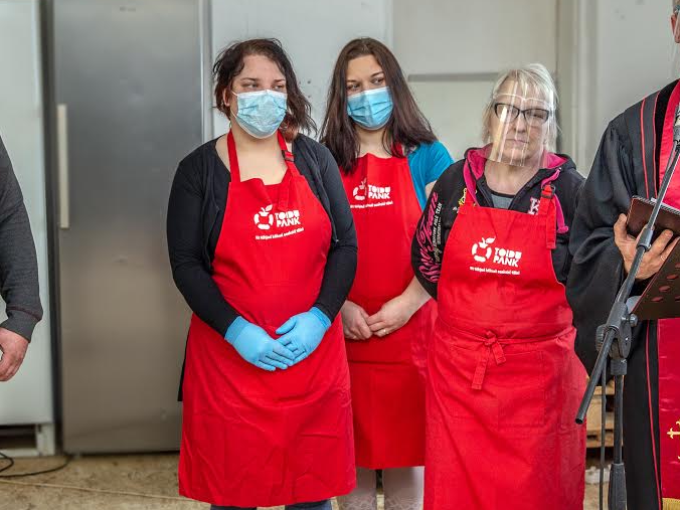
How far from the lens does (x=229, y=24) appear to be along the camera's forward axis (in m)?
4.33

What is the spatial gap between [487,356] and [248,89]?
83 cm

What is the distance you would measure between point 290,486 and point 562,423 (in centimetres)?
66

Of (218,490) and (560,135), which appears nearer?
(218,490)

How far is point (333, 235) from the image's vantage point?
104 inches

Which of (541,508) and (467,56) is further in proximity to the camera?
(467,56)

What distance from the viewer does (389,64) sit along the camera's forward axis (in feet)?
9.37

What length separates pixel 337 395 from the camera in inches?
104

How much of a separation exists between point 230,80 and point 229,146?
6.2 inches

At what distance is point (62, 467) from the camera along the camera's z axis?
4.22 meters

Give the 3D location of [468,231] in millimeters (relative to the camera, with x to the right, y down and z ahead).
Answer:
(290, -53, 2474)

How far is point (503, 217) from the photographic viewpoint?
244cm

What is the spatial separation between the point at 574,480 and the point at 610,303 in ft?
2.00

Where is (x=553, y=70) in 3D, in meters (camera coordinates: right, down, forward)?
(0.91, -0.78, 4.64)

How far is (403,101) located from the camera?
2.86 m

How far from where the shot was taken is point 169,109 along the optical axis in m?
4.15

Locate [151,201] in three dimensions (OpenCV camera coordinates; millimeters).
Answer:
(-729, -206, 4216)

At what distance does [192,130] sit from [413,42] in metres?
1.03

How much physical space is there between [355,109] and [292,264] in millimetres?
508

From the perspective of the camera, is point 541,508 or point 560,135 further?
point 560,135

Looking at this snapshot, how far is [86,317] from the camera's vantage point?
4258 mm
